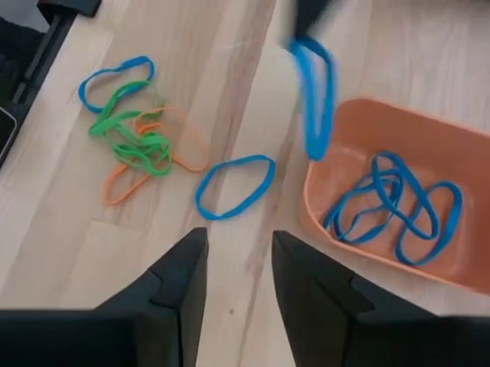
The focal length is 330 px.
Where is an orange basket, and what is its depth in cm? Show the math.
Pixel: (447, 152)
Opposite edges: (409, 271), (454, 125)
Size in the image = sqrt((454 - 409)**2 + (271 - 125)**2) = 153 px
Real size ~ 11.1 cm
Distance = focal length * real size / size in the image = 330 * 11.1 / 153 = 23.9 cm
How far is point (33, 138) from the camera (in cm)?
28.3
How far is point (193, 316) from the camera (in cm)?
6.8
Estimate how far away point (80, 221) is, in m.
0.264
